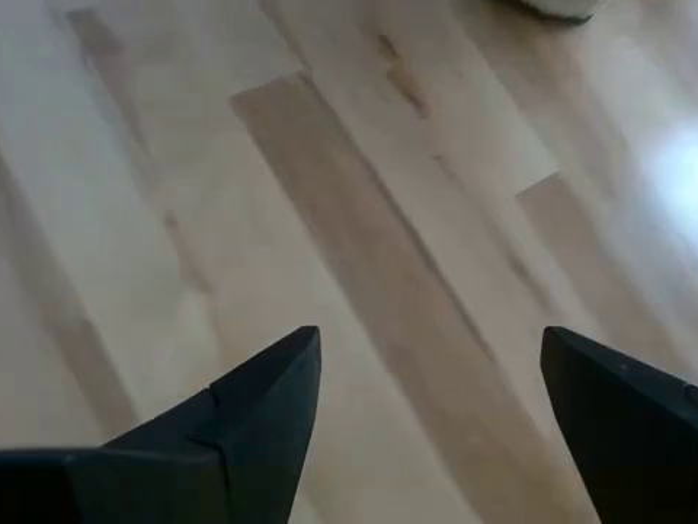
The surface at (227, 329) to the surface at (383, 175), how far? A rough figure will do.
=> 4 inches.
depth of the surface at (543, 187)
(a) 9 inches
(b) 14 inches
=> (a) 9 inches
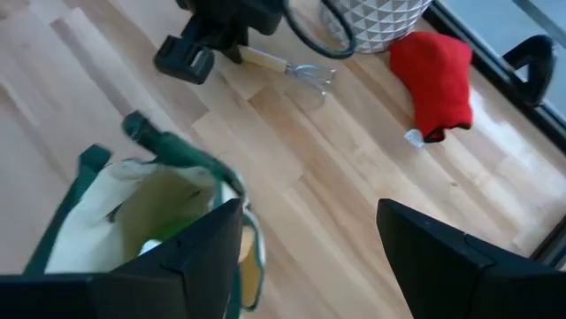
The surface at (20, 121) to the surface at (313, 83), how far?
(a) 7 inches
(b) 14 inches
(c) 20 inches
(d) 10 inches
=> (b) 14 inches
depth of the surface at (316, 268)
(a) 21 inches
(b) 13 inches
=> (b) 13 inches
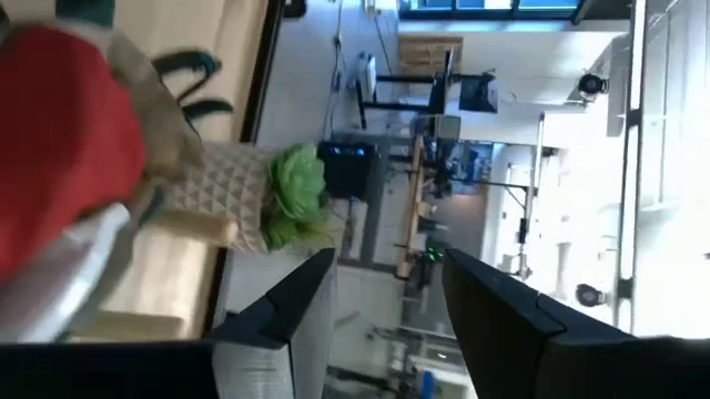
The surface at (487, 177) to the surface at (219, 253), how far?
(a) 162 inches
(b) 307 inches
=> (a) 162 inches
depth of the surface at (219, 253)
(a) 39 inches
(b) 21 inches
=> (b) 21 inches
